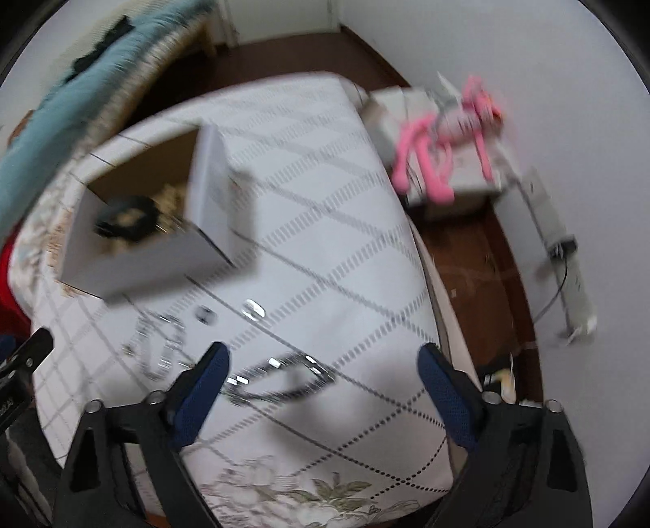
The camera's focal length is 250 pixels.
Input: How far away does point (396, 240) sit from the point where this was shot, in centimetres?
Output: 20.8
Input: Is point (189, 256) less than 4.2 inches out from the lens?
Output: no
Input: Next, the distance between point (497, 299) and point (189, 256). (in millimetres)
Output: 783
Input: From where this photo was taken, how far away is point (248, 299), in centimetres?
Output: 19.7
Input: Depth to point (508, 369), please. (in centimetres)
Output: 50.4
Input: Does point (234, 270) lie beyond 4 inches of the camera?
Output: yes
